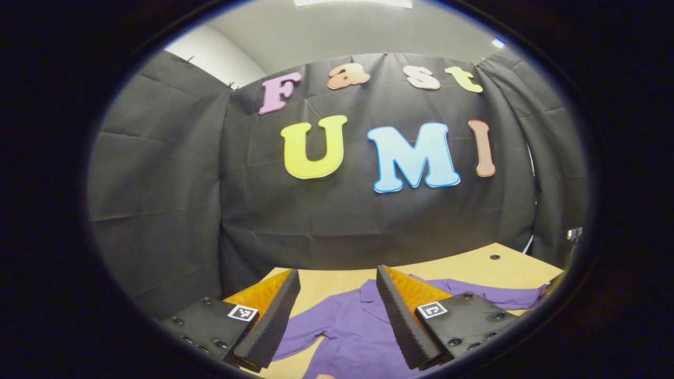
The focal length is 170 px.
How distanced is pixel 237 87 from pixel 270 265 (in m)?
1.868

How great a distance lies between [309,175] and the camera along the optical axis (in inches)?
30.79

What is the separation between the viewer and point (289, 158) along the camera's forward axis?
2.702 ft

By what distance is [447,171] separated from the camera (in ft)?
2.081

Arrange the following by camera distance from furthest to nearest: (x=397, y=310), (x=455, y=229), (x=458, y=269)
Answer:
(x=455, y=229), (x=458, y=269), (x=397, y=310)

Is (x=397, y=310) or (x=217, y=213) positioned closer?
(x=397, y=310)

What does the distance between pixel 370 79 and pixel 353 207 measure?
858 millimetres

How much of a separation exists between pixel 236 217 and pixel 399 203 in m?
0.885

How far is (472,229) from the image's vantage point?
61.1cm

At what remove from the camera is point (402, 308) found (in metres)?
0.069

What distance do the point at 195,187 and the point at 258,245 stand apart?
0.565m

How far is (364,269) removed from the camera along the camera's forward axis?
0.676 metres

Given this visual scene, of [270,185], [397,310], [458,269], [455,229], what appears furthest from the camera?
[270,185]

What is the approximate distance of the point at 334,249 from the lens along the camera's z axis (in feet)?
2.328

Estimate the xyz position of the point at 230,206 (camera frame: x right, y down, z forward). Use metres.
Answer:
(-0.652, 0.093, 0.887)

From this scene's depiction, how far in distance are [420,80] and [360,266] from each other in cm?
119.1

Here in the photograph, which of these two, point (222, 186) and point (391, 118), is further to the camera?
point (222, 186)

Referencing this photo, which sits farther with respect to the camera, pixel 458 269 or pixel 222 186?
pixel 222 186

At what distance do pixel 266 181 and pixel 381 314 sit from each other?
0.840 m

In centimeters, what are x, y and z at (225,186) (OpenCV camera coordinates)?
(-71.3, -4.5, 91.7)

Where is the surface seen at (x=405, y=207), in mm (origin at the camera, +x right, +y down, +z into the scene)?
(292, 71, 664)

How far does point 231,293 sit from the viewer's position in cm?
76.6

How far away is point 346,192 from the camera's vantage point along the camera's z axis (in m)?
0.731
